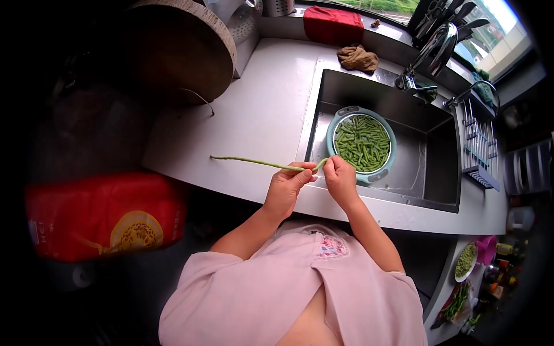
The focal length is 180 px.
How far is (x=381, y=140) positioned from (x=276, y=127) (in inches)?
14.90

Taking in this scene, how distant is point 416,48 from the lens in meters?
0.395

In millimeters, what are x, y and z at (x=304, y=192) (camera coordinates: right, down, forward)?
(23, 51, 444)

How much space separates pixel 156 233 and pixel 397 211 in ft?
2.371

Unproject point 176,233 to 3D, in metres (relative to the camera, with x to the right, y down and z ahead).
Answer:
(-0.437, 0.228, 0.519)

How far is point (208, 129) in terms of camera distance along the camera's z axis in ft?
1.555

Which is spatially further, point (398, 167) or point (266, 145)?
point (398, 167)

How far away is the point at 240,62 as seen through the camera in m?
0.464

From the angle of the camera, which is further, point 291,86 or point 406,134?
point 406,134

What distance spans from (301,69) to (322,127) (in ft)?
0.826

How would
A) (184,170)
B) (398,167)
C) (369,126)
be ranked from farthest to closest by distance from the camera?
(398,167), (369,126), (184,170)

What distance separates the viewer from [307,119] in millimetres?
469

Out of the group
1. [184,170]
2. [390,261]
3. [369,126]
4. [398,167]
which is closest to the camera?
[390,261]

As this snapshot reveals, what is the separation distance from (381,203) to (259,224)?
0.314 meters

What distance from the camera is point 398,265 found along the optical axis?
0.979 feet

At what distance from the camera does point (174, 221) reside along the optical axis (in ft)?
1.635

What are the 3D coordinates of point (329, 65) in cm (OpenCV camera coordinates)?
(11.2, -35.1, 49.9)

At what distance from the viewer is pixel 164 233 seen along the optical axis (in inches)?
18.04

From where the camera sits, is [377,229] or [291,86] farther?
[291,86]

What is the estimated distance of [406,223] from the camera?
41.5 centimetres

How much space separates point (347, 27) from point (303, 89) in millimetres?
275

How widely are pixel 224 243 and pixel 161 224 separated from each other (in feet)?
1.001

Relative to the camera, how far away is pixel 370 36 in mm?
422
